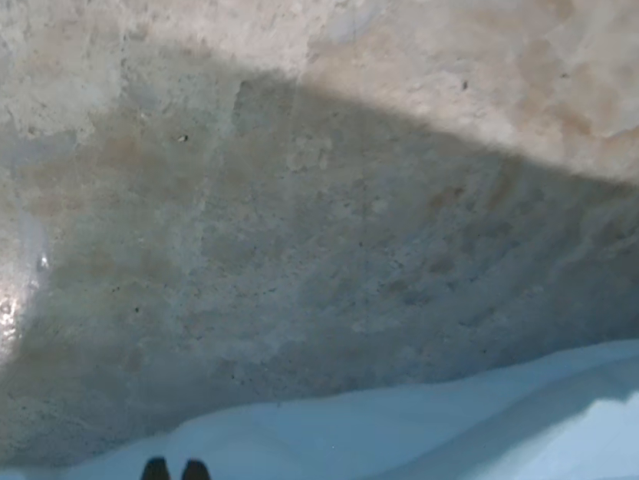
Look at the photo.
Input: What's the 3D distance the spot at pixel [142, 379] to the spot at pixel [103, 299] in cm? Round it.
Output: ~3cm
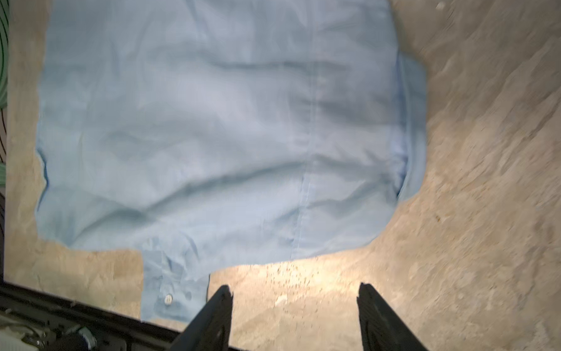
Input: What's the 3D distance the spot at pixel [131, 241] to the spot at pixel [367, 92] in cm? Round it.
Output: ~44cm
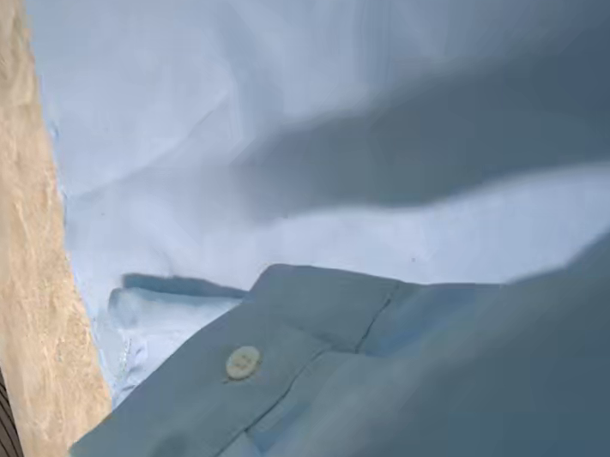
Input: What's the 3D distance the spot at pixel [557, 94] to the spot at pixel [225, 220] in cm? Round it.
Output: ~14cm
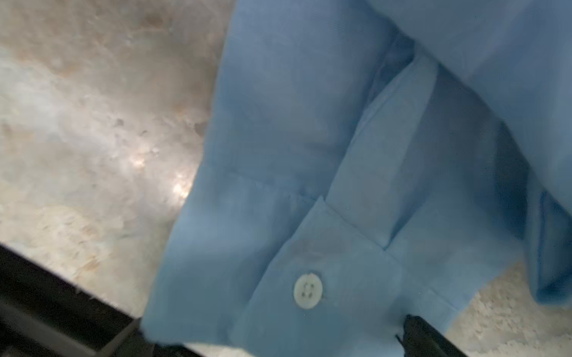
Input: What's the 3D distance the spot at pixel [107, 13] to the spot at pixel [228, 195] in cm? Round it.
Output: ~7cm
